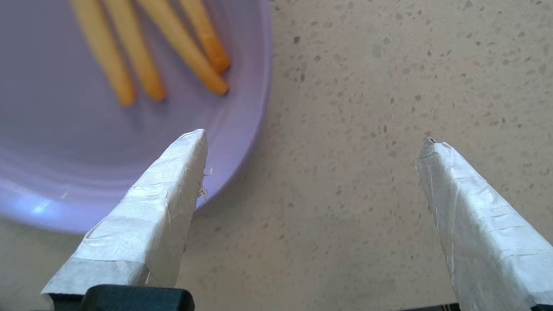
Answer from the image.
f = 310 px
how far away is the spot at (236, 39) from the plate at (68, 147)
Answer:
approximately 0.113 m
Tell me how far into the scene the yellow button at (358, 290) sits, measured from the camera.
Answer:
not in this picture
